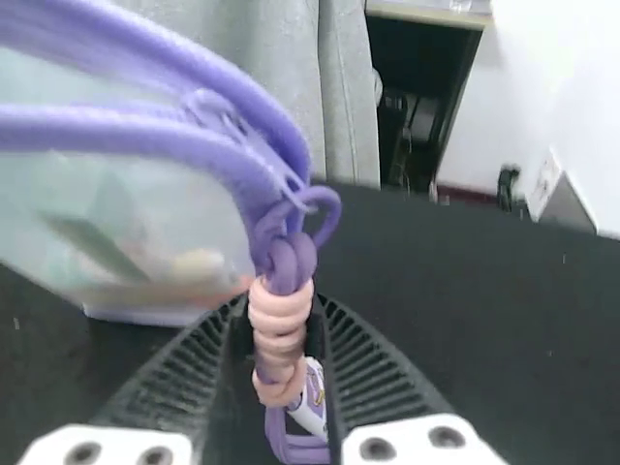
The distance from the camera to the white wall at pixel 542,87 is 51.0 inches.
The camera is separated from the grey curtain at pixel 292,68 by 19.3 inches.
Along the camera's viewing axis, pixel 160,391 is 3.4 inches out.
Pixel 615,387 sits 9.4 inches from the camera.
